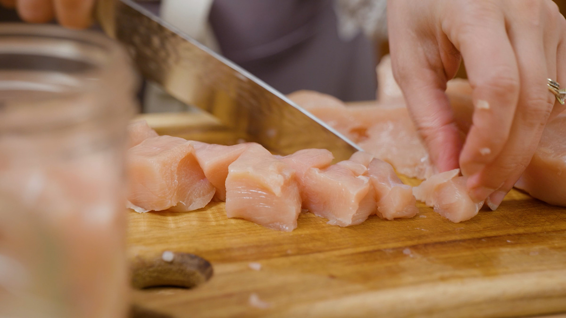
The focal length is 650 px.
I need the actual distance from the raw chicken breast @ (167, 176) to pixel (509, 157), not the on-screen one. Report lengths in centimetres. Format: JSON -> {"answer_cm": 13.0}
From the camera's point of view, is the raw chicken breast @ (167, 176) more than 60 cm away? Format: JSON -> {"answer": false}
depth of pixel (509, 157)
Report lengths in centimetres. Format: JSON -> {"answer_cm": 24.3}
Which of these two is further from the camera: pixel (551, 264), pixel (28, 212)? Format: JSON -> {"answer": "pixel (551, 264)"}
